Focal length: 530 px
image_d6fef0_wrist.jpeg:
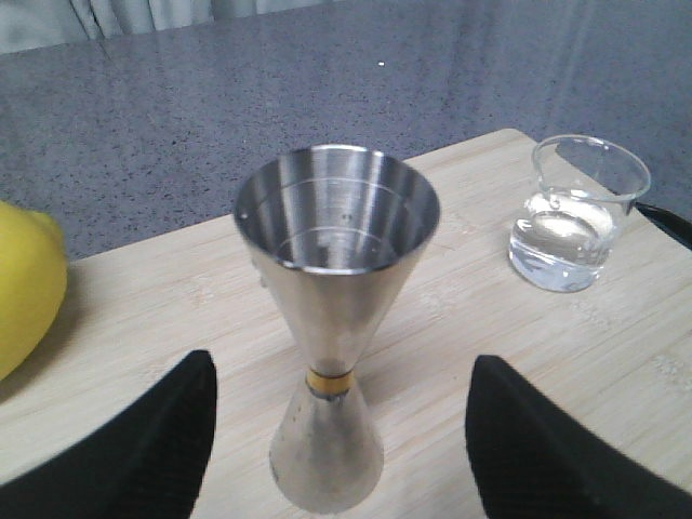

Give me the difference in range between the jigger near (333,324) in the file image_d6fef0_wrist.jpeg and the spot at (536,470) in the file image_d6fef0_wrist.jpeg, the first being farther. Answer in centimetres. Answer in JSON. {"answer_cm": 3}
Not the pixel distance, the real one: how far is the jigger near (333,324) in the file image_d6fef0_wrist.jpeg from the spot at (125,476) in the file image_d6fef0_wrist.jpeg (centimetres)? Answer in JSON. {"answer_cm": 6}
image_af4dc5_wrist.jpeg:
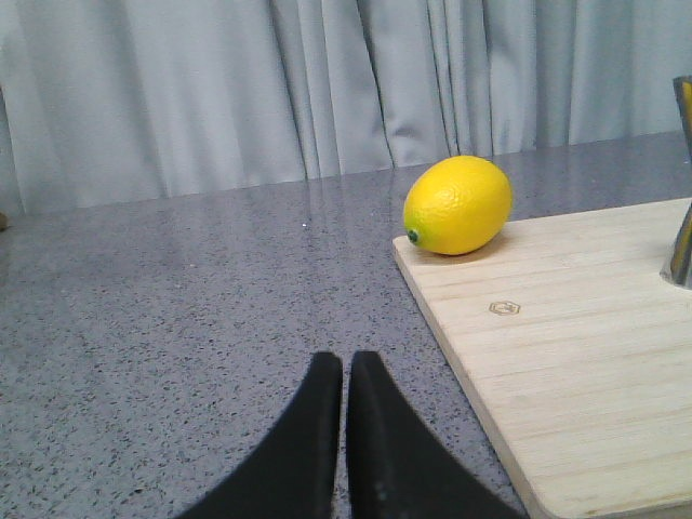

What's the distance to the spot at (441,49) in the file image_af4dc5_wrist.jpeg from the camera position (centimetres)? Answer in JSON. {"answer_cm": 69}
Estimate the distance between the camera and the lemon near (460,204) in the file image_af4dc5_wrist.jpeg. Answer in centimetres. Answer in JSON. {"answer_cm": 35}
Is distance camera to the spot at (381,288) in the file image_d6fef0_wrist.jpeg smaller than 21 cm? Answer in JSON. {"answer": true}
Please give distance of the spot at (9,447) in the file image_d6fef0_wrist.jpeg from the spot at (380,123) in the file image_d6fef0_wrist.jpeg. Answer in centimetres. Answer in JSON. {"answer_cm": 31}
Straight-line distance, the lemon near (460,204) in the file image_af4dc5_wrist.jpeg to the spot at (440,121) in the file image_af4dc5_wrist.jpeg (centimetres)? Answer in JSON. {"answer_cm": 41}
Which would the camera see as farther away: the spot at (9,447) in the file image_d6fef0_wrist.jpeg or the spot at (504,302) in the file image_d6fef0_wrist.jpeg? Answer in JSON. {"answer": "spot at (504,302) in the file image_d6fef0_wrist.jpeg"}
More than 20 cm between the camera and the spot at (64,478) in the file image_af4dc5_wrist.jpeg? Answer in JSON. {"answer": true}
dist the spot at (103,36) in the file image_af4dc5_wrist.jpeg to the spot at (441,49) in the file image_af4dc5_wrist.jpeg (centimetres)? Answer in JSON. {"answer_cm": 42}
